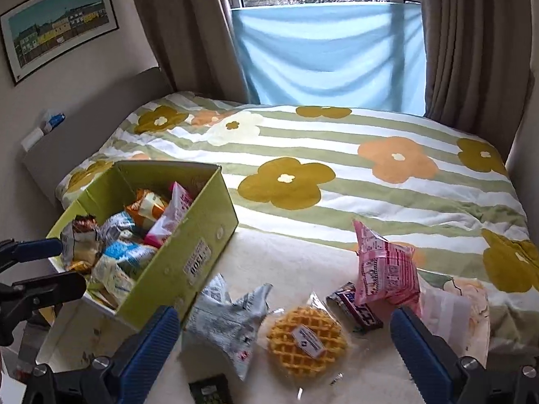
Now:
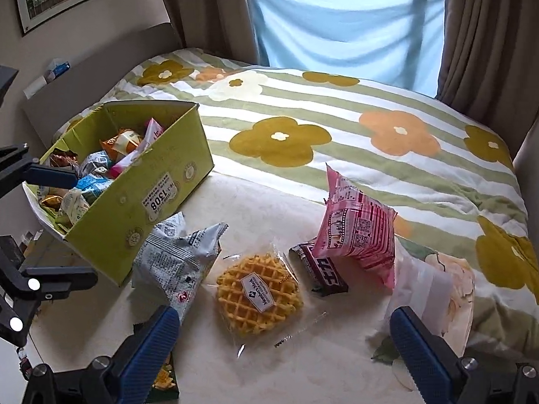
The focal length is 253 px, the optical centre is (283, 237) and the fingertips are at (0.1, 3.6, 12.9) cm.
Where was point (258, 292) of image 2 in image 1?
[308, 341]
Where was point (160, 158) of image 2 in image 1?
[195, 226]
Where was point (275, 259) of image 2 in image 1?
[317, 309]
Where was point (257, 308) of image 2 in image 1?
[310, 355]
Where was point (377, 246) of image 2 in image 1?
[406, 286]
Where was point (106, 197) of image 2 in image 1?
[152, 271]
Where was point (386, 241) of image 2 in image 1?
[412, 281]
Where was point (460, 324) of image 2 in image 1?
[480, 336]
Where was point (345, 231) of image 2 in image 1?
[378, 279]
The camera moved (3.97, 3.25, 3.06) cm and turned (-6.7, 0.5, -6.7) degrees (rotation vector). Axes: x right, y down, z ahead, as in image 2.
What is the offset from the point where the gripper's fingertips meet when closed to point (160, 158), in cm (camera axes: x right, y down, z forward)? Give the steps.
In image 1: (195, 226)
Lens distortion: too large to triangulate
Estimated depth ~ 27.0 cm
Right of the camera ~ -14.9 cm
Down from the camera ~ -9.6 cm
Offset = (right, down, depth) - fingertips = (-14.9, -9.6, 27.0) - (0.1, 3.6, 12.9) = (-15.0, -13.2, 14.1) cm
Between the fingers? no
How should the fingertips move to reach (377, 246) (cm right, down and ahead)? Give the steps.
In image 1: (406, 286)
Lens distortion: too large to triangulate
Estimated depth ~ 23.7 cm
Right of the camera ~ 9.3 cm
Down from the camera ~ 0.9 cm
Offset = (right, down, depth) - fingertips = (9.3, 0.9, 23.7) - (0.1, 3.6, 12.9) = (9.2, -2.7, 10.8) cm
Between the fingers? no
